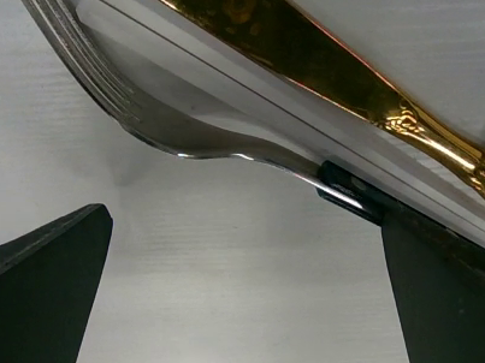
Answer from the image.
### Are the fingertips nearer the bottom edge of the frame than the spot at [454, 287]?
No

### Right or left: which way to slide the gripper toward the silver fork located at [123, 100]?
left

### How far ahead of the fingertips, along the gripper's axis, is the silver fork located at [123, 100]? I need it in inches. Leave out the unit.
0.7

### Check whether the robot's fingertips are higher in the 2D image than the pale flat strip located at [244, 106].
No

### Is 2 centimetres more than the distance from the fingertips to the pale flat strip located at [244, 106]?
No

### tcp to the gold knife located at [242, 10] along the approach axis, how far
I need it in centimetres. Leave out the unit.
2.4

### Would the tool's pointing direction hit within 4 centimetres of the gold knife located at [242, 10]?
No

